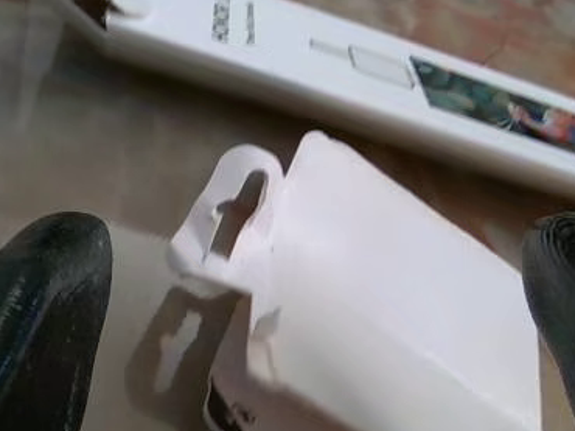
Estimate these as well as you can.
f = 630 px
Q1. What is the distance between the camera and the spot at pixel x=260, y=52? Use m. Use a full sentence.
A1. The scene depth at the spot at pixel x=260, y=52 is 0.178 m.

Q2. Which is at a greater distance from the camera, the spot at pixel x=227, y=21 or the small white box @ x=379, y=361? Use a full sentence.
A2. In this photo, of the spot at pixel x=227, y=21 and the small white box @ x=379, y=361, the more distant one is the spot at pixel x=227, y=21.

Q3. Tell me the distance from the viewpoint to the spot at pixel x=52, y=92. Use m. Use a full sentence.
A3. The camera sees the spot at pixel x=52, y=92 at a depth of 0.174 m.

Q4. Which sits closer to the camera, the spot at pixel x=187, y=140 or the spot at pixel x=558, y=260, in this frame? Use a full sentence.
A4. In the comparison between the spot at pixel x=187, y=140 and the spot at pixel x=558, y=260, the closer to the camera is the spot at pixel x=558, y=260.

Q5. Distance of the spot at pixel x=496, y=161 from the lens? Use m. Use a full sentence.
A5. In camera coordinates, the spot at pixel x=496, y=161 has a depth of 0.193 m.

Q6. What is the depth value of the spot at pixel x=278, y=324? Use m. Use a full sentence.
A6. The spot at pixel x=278, y=324 has a depth from the camera of 0.110 m.

